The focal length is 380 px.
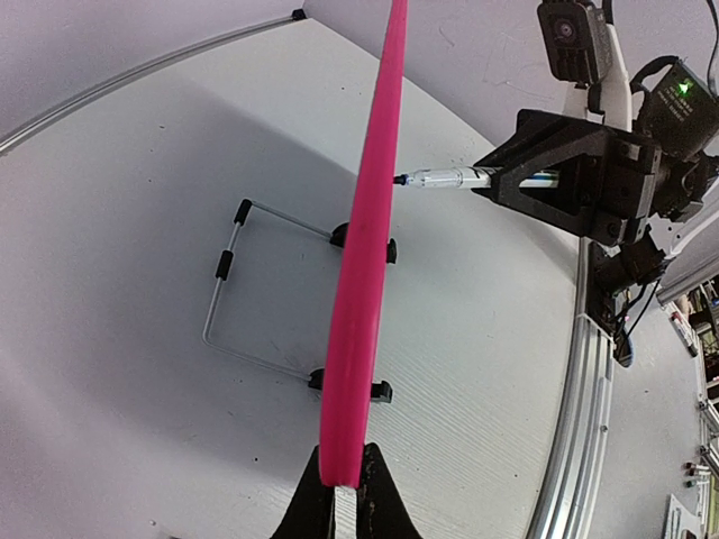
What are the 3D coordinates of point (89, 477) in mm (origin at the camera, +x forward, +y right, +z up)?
(205, -192, -159)

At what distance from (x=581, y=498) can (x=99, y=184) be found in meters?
0.650

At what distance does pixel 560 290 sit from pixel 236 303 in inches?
18.96

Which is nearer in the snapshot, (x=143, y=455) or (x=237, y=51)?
(x=143, y=455)

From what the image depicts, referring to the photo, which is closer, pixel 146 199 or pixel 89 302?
pixel 89 302

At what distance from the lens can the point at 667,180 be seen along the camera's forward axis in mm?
222

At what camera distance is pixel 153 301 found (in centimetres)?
29.6

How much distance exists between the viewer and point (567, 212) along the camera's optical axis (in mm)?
191

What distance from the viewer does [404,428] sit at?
0.330m

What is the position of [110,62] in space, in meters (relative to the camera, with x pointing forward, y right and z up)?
(0.394, -0.320, 0.268)

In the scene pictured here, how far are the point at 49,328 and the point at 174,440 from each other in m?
0.139

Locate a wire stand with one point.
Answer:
[226,271]

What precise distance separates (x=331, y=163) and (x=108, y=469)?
40.7 cm

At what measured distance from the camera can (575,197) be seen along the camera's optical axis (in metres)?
0.194

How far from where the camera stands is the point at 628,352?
531 millimetres

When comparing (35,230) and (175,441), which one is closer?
(175,441)

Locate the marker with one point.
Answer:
[444, 179]

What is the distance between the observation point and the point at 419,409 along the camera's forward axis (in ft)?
1.135

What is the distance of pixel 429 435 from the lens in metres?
0.335
